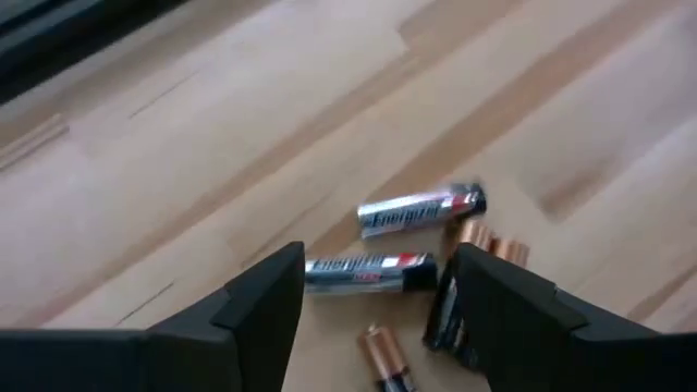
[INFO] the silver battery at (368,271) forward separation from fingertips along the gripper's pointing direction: 1.4 centimetres
